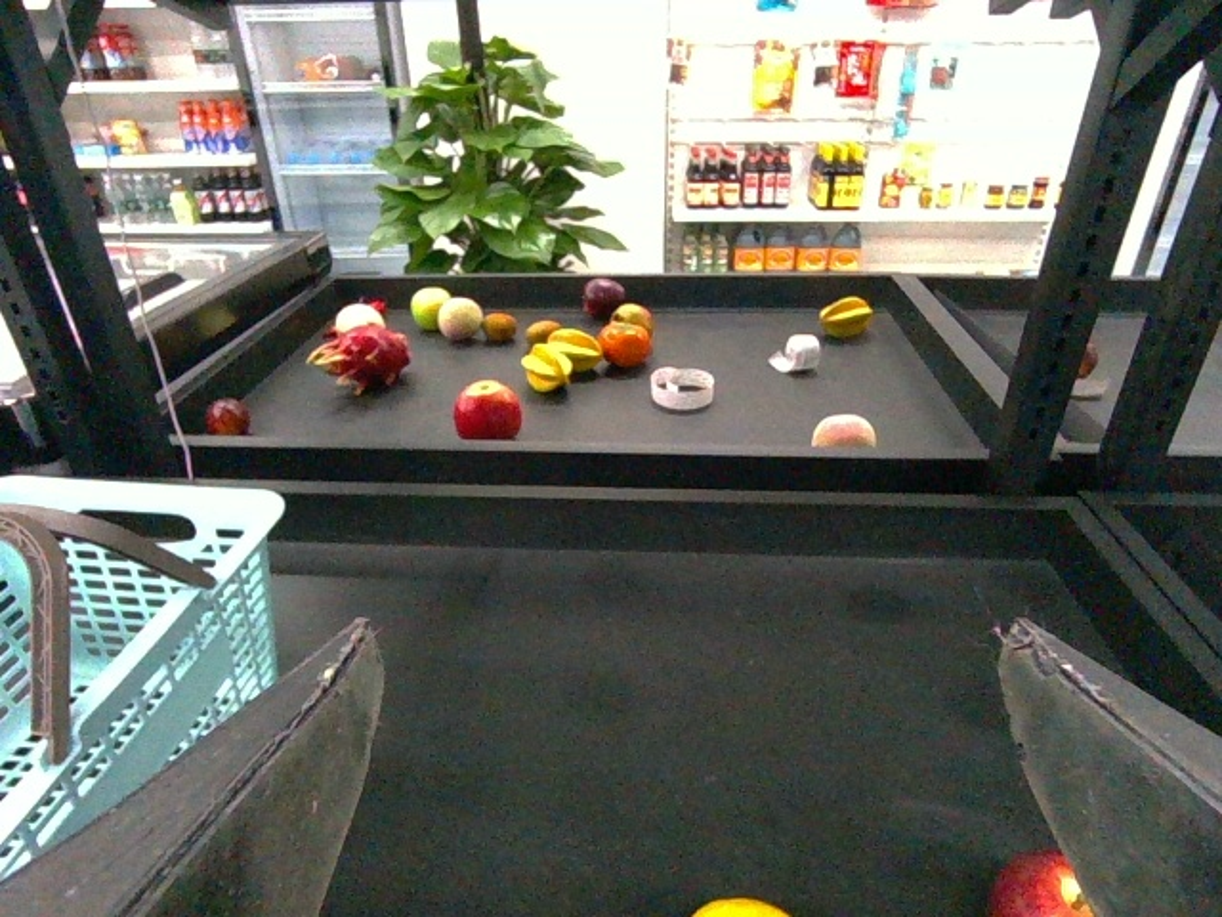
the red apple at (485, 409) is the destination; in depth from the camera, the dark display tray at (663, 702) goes farther
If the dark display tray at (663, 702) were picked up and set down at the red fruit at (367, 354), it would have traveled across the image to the left.
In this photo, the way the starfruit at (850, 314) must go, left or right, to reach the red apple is left.
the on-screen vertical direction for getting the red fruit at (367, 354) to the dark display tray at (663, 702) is down
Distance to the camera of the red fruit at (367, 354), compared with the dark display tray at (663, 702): farther.
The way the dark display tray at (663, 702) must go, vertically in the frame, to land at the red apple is up.
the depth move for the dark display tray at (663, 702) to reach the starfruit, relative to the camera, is farther
